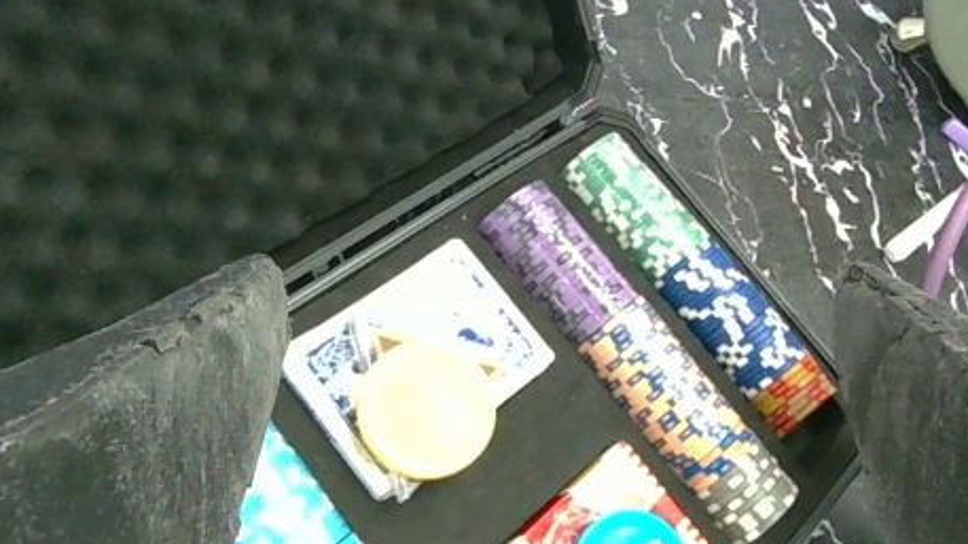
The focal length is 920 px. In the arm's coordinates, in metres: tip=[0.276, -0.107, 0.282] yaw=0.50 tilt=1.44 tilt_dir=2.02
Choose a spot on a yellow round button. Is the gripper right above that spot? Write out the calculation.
Yellow round button: at (422, 396)
Where the gripper would land: (335, 516)
Gap right in the picture ≈ 0.024 m
Gap up in the picture ≈ 0.042 m
Picture right, in the arm's axes = (cos(yaw), sin(yaw)) = (cos(0.50), sin(0.50)) = (0.878, 0.479)
Picture up, in the arm's axes = (-sin(yaw), cos(yaw)) = (-0.479, 0.878)
Move = gap right × picture right + gap up × picture up = 0.024 × (0.878, 0.479) + 0.042 × (-0.479, 0.878) = (0.001, 0.048) m
Goal = tip + move = (0.276, -0.107) + (0.001, 0.048) = (0.277, -0.059) m
Distance to move = √(0.001² + 0.048²) = 0.048 m
Lined up (within 0.02 m)? 0.048 ≥ 0.02, so no
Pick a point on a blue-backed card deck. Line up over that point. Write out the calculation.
Blue-backed card deck: at (441, 301)
Where the gripper would land: (335, 516)
Gap right in the picture ≈ 0.032 m
Gap up in the picture ≈ 0.086 m
Picture right, in the arm's axes = (cos(yaw), sin(yaw)) = (cos(0.50), sin(0.50)) = (0.878, 0.479)
Picture up, in the arm's axes = (-sin(yaw), cos(yaw)) = (-0.479, 0.878)
Move = gap right × picture right + gap up × picture up = 0.032 × (0.878, 0.479) + 0.086 × (-0.479, 0.878) = (-0.013, 0.091) m
Goal = tip + move = (0.276, -0.107) + (-0.013, 0.091) = (0.263, -0.016) m
Distance to move = √((-0.013)² + 0.091²) = 0.092 m
Already lined up (within 0.02 m)? 0.092 ≥ 0.02, so no
